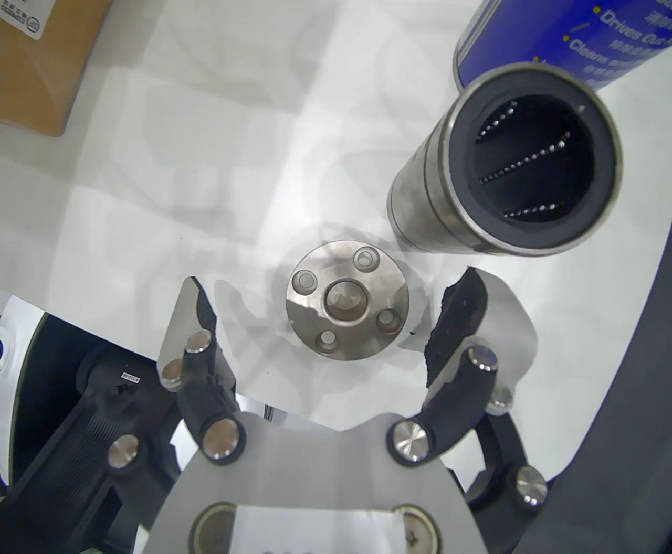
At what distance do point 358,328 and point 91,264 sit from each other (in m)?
0.164

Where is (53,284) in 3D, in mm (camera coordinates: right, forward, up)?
(-174, 150, -10)

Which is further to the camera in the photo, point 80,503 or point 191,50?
point 80,503

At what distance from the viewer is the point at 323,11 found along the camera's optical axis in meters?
0.128

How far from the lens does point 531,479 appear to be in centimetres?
5.7

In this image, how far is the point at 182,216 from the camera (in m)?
0.141

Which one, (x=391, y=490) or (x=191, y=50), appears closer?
(x=391, y=490)

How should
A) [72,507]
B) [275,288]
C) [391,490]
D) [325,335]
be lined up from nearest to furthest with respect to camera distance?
[391,490]
[325,335]
[275,288]
[72,507]

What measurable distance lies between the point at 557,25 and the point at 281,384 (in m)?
0.192

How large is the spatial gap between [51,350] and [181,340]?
0.607 m

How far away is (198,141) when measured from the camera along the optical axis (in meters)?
0.138

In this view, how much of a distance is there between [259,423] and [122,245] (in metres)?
0.143

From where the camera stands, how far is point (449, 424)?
6.3 centimetres

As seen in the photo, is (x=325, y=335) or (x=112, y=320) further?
(x=112, y=320)

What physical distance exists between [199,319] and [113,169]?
0.122 meters

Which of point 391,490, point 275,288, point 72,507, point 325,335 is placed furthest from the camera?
point 72,507

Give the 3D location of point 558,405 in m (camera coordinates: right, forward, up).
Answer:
(0.136, 0.134, -0.080)

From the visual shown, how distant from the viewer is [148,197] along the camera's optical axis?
0.142 m

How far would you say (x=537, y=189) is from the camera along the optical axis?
0.272 feet

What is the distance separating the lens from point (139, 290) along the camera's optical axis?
0.146 metres

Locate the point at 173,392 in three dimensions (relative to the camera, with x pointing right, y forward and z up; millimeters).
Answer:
(-50, 80, -41)

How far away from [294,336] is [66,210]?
0.160 m

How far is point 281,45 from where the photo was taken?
5.14 inches
